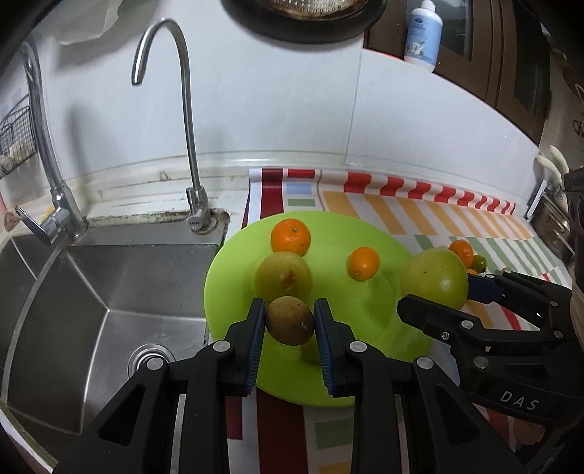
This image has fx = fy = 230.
Find the distance between the round lime-green plastic plate near (365, 329) and the camera. Use a full sentence.
Answer: The camera sees the round lime-green plastic plate near (365, 329) at a depth of 18.1 centimeters.
Compare the depth of the small brown round fruit near (290, 325) and pixel (387, 257). Which is farther? Use a full sentence.
Answer: As for the small brown round fruit near (290, 325) and pixel (387, 257), the farther away is pixel (387, 257).
Along the viewing direction, how far away is pixel (304, 283)? Use a full sentence.
Answer: Measured from the camera, pixel (304, 283) is 17.1 centimeters away.
From the camera, how far is pixel (216, 257)? Use a full sentence.
Answer: From the lens, pixel (216, 257) is about 21.1 centimeters away.
Range to pixel (267, 277)? Use a full sentence.
Answer: From the viewpoint of this photo, pixel (267, 277) is 16.7 centimeters away.
ok so pixel (251, 356) and pixel (417, 274), which one is further away from the camera in this shot
Use a full sentence.
Answer: When pixel (251, 356) and pixel (417, 274) are compared by camera distance, the farther is pixel (417, 274).
What's the camera depth reading for pixel (299, 97)? Use a full sentence.
Answer: Looking through the camera, pixel (299, 97) is about 27.4 centimeters away.
Could you work out the distance between the round lime-green plastic plate near (365, 329) and pixel (251, 356)? Use a full sentence.
Answer: Between the round lime-green plastic plate near (365, 329) and pixel (251, 356), the distance is 13.6 centimeters.
